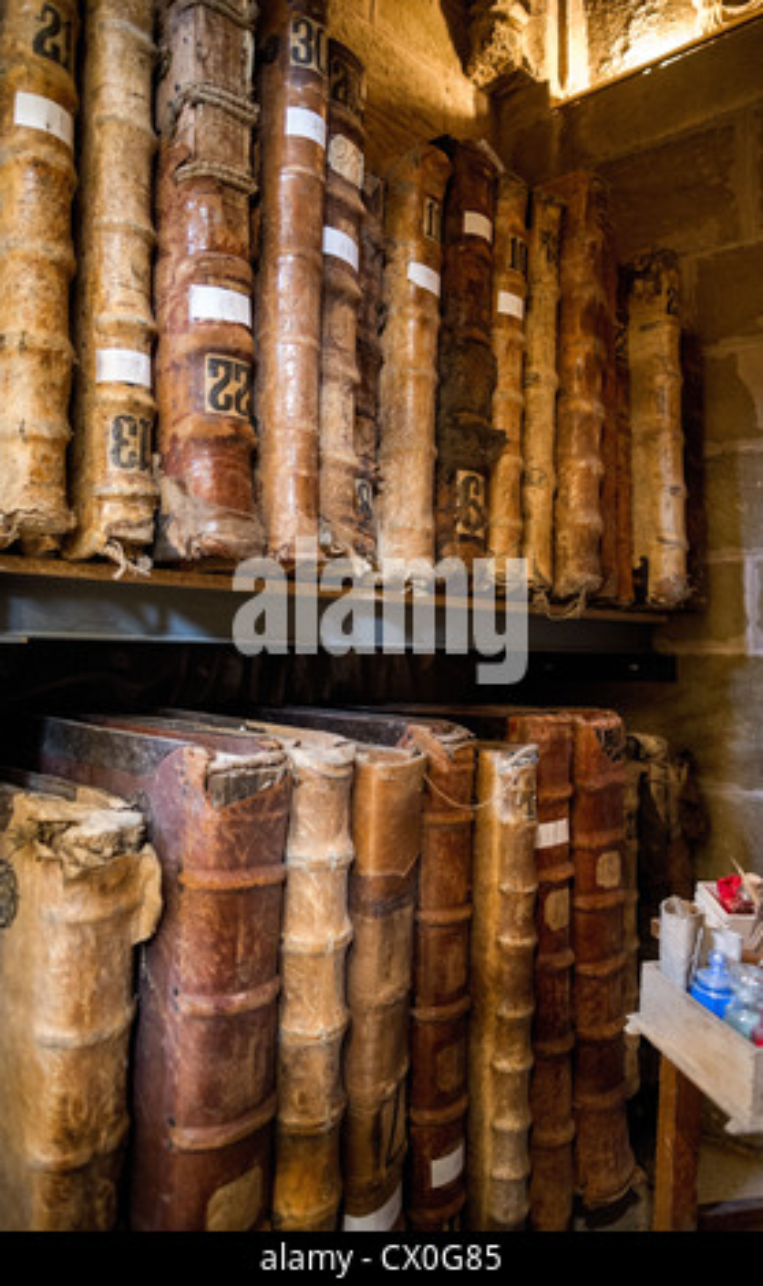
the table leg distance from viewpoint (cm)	88
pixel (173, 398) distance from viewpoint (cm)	81
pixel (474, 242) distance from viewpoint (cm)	106
